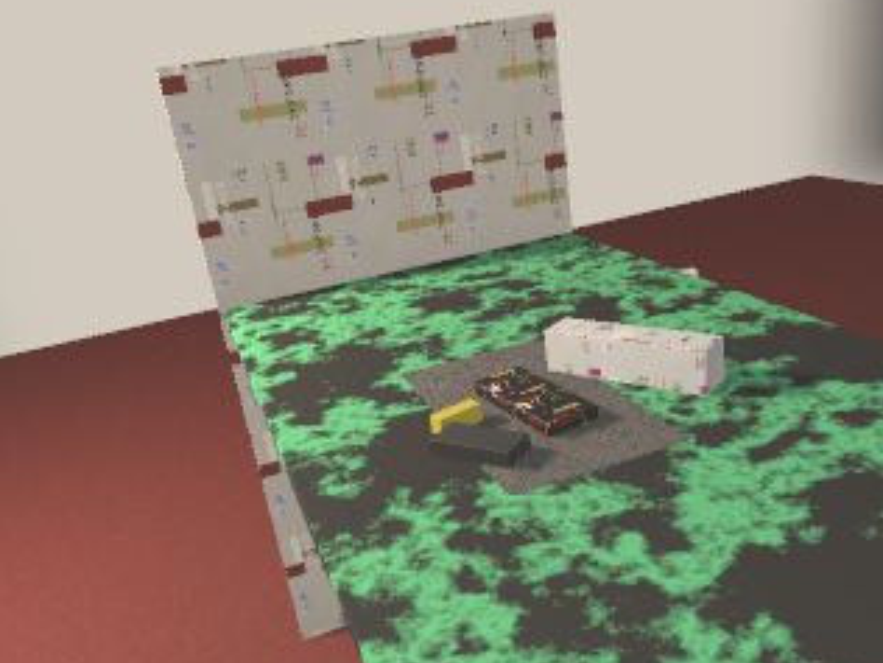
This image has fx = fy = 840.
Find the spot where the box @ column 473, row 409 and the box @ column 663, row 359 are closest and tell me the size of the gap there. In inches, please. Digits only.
7.0
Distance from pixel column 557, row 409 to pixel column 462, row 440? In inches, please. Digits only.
5.6
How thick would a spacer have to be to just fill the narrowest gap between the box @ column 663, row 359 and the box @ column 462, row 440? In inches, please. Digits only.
8.9
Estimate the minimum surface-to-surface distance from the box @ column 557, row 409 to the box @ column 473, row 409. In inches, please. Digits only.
1.4
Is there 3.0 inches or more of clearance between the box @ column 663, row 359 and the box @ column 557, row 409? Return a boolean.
False
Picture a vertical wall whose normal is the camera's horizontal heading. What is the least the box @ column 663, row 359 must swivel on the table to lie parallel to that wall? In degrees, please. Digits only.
40
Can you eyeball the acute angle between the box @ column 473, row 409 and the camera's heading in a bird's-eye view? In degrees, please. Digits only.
58
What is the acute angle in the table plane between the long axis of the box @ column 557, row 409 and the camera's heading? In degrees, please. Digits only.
24
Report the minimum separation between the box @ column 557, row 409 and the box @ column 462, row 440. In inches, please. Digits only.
1.4
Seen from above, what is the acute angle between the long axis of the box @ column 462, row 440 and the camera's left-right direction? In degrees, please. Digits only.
34
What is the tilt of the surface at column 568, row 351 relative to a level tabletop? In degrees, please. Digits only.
90
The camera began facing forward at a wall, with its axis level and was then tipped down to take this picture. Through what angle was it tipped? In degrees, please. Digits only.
19
